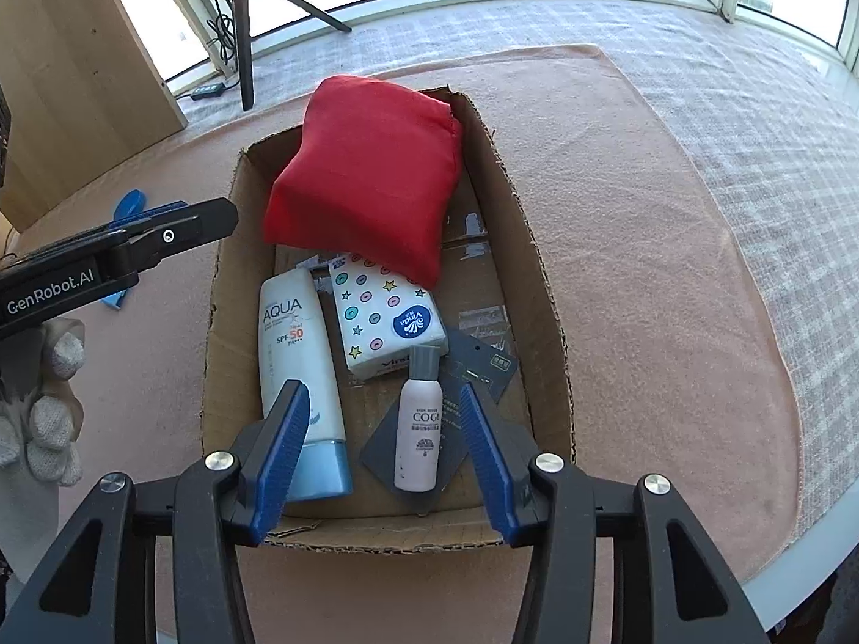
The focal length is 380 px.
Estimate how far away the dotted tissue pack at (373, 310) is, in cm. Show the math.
Actual size ≈ 5.2 cm
Opposite edges: (339, 321), (429, 293)
Size in the image = √((429 − 339)² + (321 − 293)²) = 94 px
Distance from the camera = focal length × actual size / size in the image = 380 × 5.2 / 94 = 21.0 cm
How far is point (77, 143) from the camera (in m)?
0.413
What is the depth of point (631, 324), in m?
0.195
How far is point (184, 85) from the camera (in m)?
0.489
